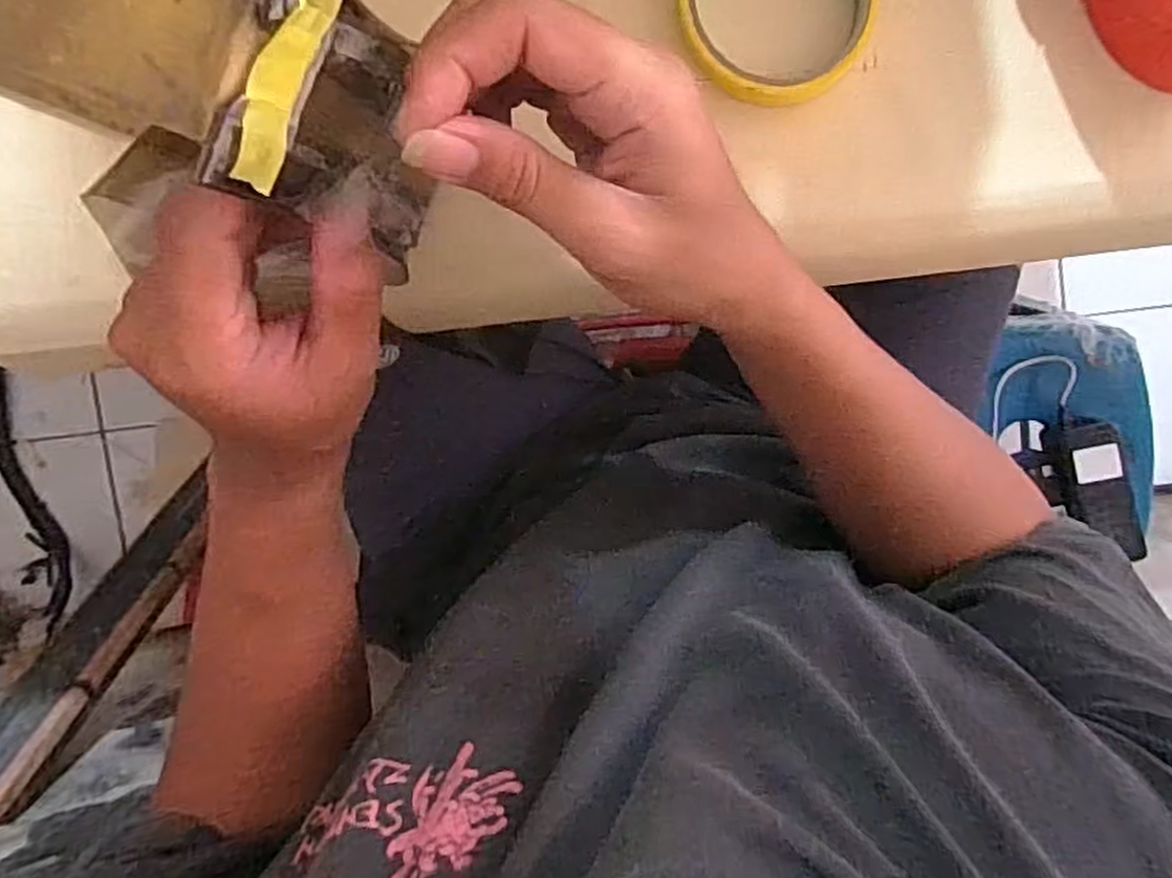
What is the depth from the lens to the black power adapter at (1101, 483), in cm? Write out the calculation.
Opposite edges: (1098, 423), (1134, 562)
Physical size across the line of sight ≈ 13.0 cm
Size in the image = sqrt((1134 - 1098)^2 + (562 - 423)^2) = 144 px
Focal length ≈ 760 px
Depth = focal length * physical size / size in the image = 760 * 13.0 / 144 = 68.6 cm
